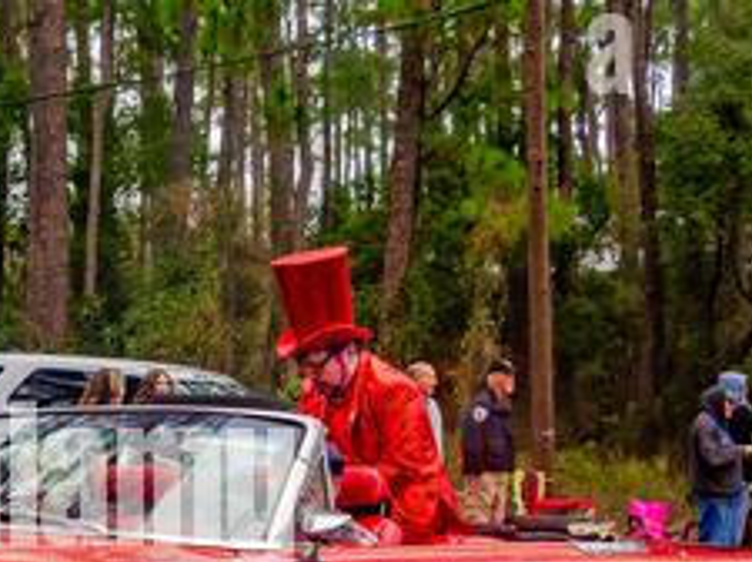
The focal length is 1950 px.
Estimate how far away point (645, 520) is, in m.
9.562
